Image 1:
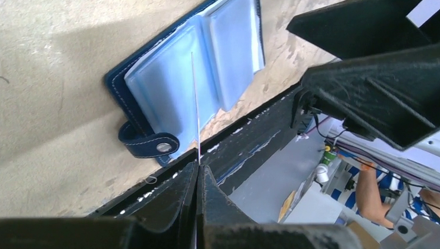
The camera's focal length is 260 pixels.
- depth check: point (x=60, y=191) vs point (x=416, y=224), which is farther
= point (x=416, y=224)
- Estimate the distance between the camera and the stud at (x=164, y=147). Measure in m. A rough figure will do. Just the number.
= 0.17
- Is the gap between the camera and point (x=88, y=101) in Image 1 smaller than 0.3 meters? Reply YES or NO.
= YES.
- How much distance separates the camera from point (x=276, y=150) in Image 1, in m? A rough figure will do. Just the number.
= 0.46
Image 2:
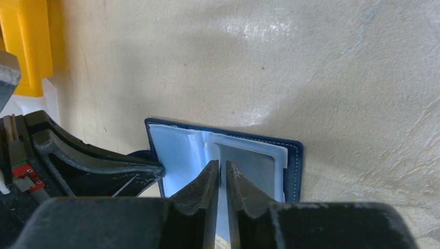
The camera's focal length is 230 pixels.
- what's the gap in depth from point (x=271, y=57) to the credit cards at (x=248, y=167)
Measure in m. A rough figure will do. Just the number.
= 0.03
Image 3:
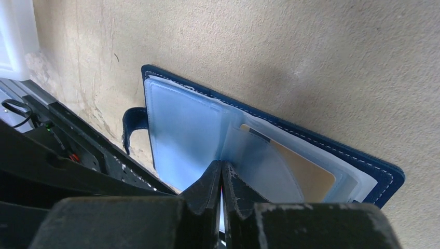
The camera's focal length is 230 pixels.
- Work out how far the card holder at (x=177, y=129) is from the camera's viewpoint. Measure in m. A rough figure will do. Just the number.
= 0.16
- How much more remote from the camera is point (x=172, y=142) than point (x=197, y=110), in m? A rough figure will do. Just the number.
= 0.03
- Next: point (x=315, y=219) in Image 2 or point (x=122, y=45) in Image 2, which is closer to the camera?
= point (x=315, y=219) in Image 2
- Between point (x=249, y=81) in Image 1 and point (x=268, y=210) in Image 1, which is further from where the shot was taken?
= point (x=268, y=210) in Image 1
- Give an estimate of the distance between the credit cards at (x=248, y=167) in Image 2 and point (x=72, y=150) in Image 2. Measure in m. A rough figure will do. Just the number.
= 0.13
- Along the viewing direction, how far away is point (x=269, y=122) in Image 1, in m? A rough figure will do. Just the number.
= 0.38
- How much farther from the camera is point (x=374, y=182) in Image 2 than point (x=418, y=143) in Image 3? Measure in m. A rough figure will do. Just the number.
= 0.05
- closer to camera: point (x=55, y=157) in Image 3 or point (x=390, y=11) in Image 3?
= point (x=390, y=11) in Image 3
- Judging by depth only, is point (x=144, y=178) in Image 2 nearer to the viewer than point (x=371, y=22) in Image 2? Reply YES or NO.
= NO.
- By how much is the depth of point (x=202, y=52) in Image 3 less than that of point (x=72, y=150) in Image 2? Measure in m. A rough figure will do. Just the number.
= 0.03
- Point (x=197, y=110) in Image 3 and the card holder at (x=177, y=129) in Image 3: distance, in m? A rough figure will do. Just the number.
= 0.03
